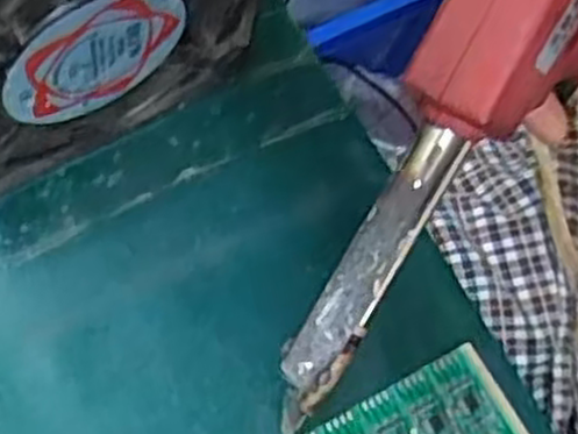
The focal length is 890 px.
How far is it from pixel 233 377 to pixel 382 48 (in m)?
0.824

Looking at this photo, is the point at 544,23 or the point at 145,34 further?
the point at 145,34

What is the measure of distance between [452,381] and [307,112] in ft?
0.346

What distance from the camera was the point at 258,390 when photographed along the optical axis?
29.4 cm

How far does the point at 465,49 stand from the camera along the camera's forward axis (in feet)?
0.764

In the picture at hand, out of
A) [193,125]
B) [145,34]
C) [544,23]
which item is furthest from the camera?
[193,125]

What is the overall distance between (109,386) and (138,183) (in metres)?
0.070

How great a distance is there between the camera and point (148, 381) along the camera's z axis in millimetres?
290

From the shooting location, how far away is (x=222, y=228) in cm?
30.9

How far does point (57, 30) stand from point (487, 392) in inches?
7.07

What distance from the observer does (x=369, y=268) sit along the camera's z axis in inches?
9.73

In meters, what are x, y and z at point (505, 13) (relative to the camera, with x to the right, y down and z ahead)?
(0.054, -0.051, 0.229)

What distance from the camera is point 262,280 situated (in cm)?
30.7

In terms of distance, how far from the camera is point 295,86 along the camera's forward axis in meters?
0.333

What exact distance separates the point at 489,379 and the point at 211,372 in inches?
3.57

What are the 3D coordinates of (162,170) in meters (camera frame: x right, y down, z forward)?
(-0.045, -0.016, 0.312)

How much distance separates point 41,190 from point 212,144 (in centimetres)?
6.3

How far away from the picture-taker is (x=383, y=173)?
322 mm

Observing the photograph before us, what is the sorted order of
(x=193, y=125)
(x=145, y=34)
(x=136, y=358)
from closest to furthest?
1. (x=145, y=34)
2. (x=136, y=358)
3. (x=193, y=125)

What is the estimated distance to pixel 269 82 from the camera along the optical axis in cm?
33.2

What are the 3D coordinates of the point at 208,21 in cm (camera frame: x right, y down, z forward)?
(-2.7, -6.7, 30.0)

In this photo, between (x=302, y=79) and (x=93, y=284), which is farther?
(x=302, y=79)
